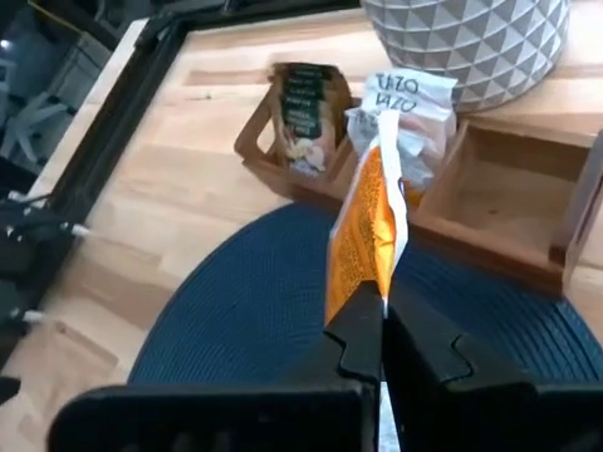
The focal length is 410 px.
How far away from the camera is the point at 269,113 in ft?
1.073

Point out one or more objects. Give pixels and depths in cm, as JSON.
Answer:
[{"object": "orange tea sachet", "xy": [369, 232], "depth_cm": 10.3}, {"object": "white sachet", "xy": [405, 93], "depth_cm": 24.4}]

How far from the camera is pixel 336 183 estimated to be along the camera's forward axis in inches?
11.11

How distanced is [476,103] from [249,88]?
264 millimetres

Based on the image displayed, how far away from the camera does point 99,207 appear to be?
1.702 feet

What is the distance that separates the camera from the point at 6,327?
47.4cm

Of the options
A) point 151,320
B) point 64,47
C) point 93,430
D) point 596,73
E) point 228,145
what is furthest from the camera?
point 64,47

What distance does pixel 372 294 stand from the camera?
93 mm

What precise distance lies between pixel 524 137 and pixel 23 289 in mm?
530

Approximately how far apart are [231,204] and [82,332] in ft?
0.679

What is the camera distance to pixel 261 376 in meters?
0.299

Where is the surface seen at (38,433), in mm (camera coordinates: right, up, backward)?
(-247, -196, -408)

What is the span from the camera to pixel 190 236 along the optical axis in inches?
16.07

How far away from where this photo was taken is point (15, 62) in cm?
293.7

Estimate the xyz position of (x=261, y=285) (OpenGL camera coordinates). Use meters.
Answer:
(-0.031, -0.048, -0.333)

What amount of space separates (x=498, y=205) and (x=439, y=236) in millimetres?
54

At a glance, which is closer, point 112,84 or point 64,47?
point 112,84

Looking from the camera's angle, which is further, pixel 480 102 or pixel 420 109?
pixel 480 102
